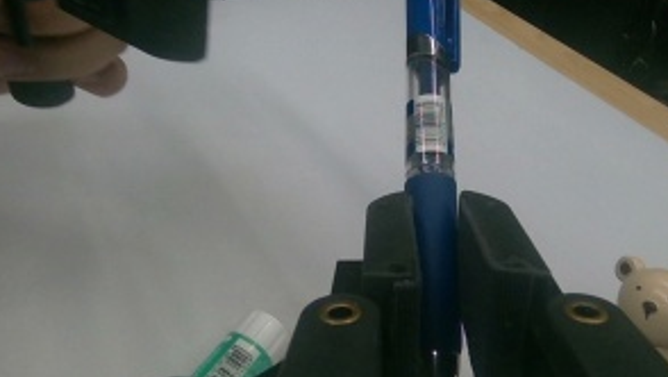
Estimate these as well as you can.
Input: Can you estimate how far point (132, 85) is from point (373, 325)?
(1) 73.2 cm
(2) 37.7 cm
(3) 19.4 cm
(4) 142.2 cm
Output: 2
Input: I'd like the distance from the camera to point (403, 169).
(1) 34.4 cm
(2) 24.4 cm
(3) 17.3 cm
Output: 1
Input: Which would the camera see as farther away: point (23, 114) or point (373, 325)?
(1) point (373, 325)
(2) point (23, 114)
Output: 2
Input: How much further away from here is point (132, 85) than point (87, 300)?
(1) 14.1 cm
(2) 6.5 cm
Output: 1
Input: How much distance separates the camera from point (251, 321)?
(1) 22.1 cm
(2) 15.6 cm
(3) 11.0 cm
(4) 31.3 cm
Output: 1
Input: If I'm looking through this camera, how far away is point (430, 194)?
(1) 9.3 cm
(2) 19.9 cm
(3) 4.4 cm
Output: 1
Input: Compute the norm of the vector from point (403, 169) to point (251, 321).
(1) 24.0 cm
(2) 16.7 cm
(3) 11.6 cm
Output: 2
